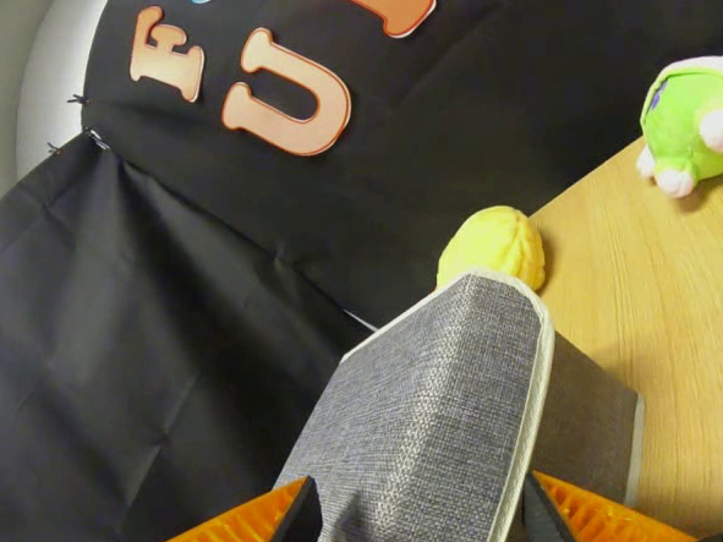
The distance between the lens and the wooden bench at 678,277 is 26.4 cm.
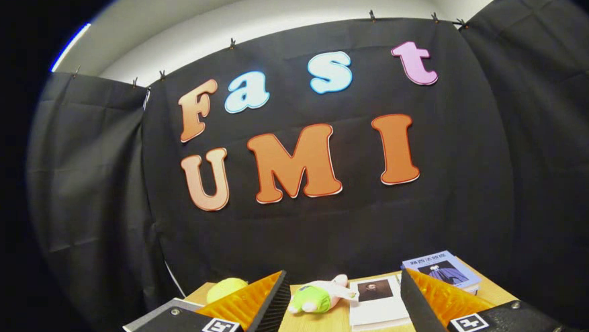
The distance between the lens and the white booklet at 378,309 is 40.4 cm.
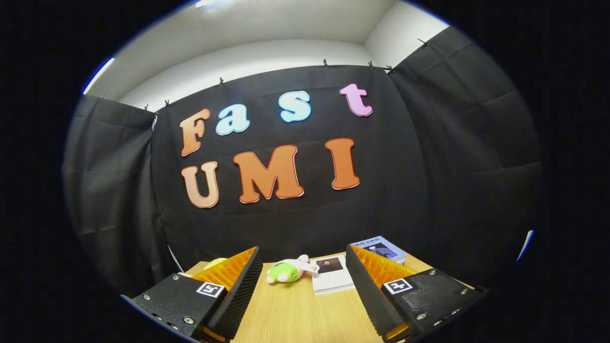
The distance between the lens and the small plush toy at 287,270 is 48.1 cm.
